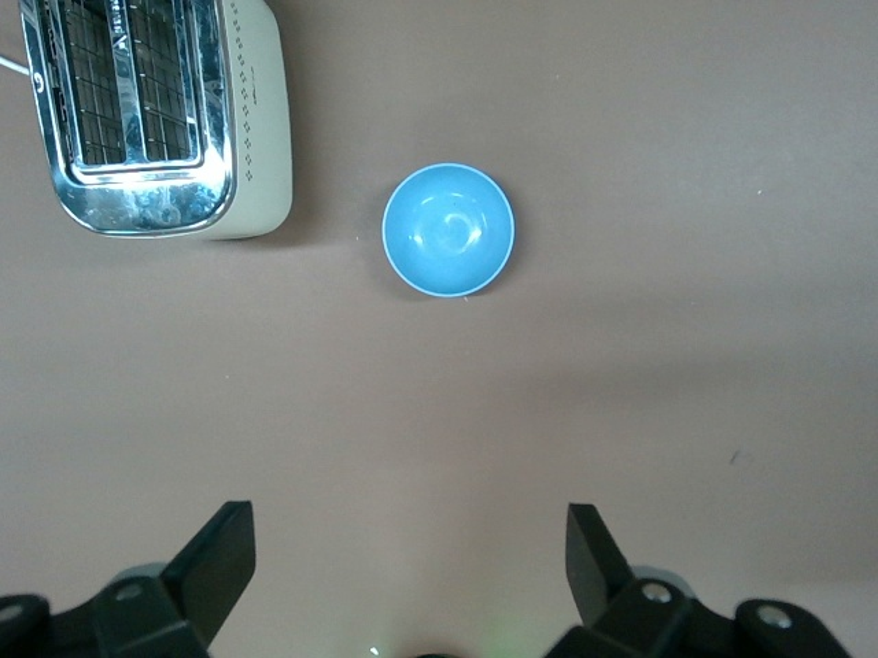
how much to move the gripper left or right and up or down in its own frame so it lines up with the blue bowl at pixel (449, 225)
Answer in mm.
right: 16, up: 144
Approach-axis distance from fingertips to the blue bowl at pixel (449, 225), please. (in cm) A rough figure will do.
42
